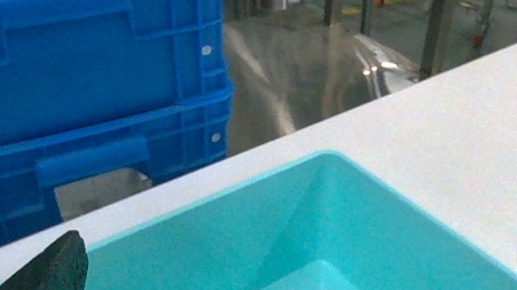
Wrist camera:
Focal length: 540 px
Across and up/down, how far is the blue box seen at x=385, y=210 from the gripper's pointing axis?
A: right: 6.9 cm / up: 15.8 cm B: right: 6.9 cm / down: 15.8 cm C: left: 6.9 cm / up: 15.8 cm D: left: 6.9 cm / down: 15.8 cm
B: right: 6.9 cm / down: 15.8 cm
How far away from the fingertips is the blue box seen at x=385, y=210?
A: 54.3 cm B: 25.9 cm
B: 25.9 cm
